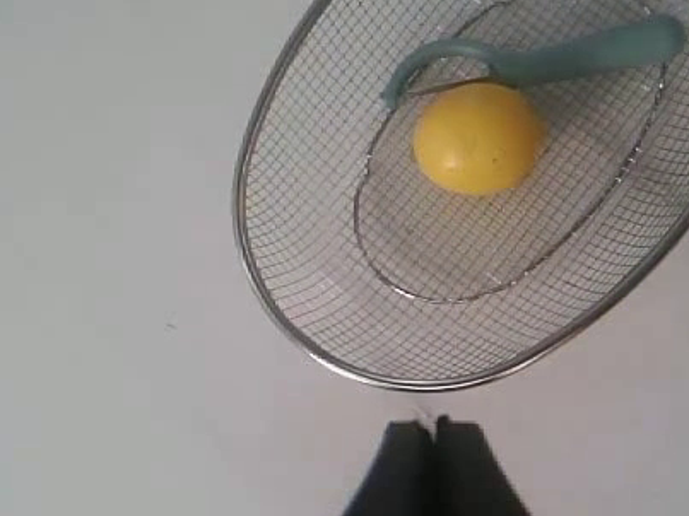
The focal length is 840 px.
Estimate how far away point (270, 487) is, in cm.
45.2
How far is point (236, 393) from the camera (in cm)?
46.7
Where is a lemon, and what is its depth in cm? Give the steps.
Position in the image: (477, 137)
Edge pixels: (412, 139), (542, 139)
Size in the image = 542 − 412 = 130 px
True size ≈ 6.5 cm
Depth = focal length × true size / size in the image = 840 × 6.5 / 130 = 42.0 cm
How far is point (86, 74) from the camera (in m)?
0.525
